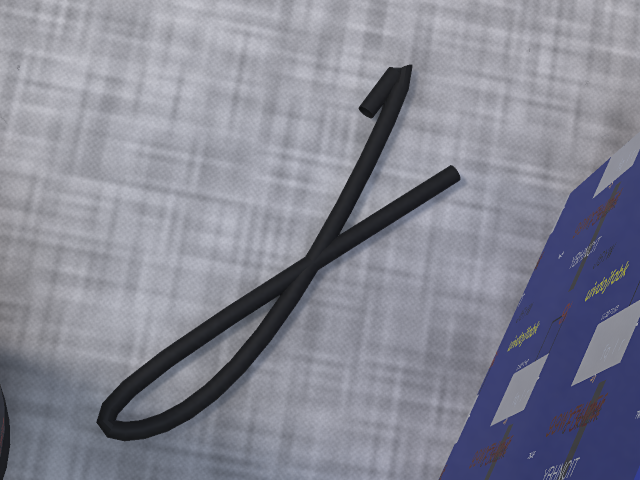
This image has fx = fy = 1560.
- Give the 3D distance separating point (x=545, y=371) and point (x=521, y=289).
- My estimate is 10.5 cm.
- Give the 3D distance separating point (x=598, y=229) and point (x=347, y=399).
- My estimate is 11.0 cm.
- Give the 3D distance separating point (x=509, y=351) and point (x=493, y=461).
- My estimate is 7.0 cm.
